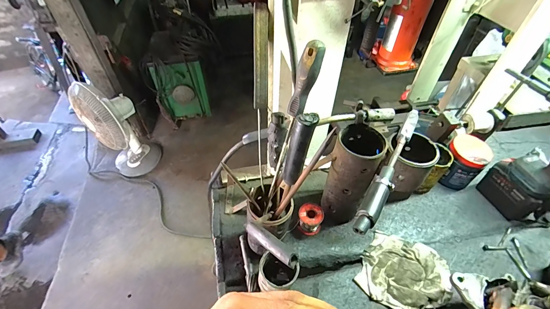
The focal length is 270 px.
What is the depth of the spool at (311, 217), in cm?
61.0
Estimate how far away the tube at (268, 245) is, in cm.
32.5
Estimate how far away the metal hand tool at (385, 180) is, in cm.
45.1
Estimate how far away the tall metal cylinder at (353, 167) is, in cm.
57.9
